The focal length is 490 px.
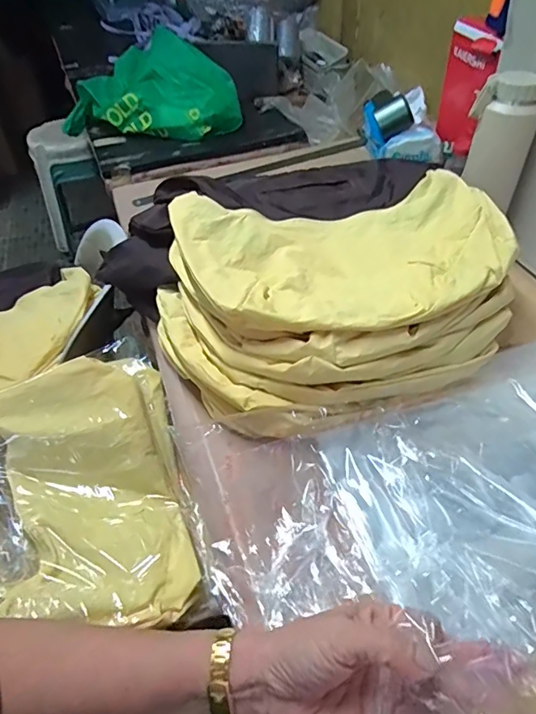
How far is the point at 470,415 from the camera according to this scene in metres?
0.526

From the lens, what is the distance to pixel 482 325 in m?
0.564

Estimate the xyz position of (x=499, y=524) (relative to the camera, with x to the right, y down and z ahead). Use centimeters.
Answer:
(20.5, 14.8, 43.7)

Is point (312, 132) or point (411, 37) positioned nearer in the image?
point (312, 132)

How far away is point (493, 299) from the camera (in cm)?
56.7

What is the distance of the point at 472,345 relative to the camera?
0.559m

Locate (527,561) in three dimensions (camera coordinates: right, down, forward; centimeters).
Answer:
(21.5, 17.0, 40.9)

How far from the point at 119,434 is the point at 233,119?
3.080ft

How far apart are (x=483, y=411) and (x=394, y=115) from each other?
24.80 inches

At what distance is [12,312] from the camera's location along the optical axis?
98.2 cm

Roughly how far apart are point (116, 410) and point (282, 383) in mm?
254

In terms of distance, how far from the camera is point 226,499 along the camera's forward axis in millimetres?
449

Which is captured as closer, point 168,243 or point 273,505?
point 273,505

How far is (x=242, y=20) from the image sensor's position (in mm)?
1554

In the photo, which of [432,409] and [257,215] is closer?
[432,409]

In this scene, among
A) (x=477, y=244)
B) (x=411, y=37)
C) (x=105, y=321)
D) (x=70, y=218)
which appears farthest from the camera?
(x=70, y=218)

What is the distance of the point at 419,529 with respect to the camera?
0.445 m

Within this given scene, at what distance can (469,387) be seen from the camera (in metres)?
0.557

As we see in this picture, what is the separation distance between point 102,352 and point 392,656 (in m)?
0.501

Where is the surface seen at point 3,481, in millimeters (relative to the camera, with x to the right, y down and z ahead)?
(-337, 158, 629)

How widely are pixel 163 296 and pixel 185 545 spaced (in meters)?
0.302

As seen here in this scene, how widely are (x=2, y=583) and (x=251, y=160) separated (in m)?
1.011

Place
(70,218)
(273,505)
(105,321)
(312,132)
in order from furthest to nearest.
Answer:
(70,218) > (312,132) > (105,321) > (273,505)
